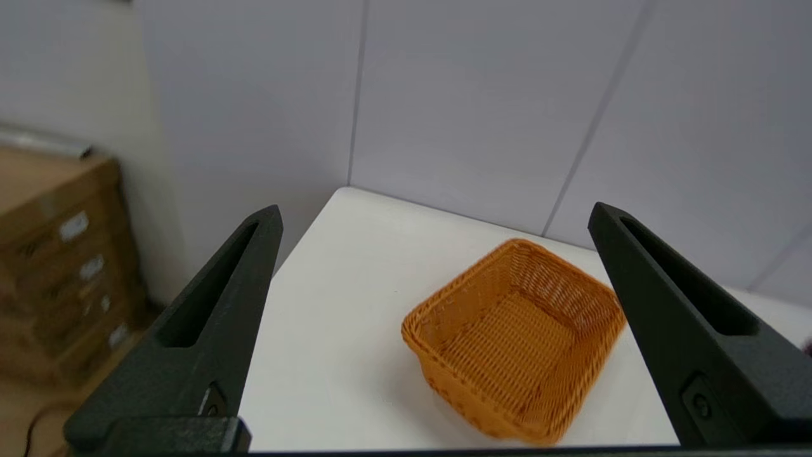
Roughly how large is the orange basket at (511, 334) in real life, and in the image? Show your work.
Actual size ≈ 20.2 cm
Edges: (436, 292), (590, 387)
Size in the image = √((590 − 436)² + (387 − 292)²) = 181 px
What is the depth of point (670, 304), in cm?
8.5
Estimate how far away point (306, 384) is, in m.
0.477
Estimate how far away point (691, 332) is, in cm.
7.9
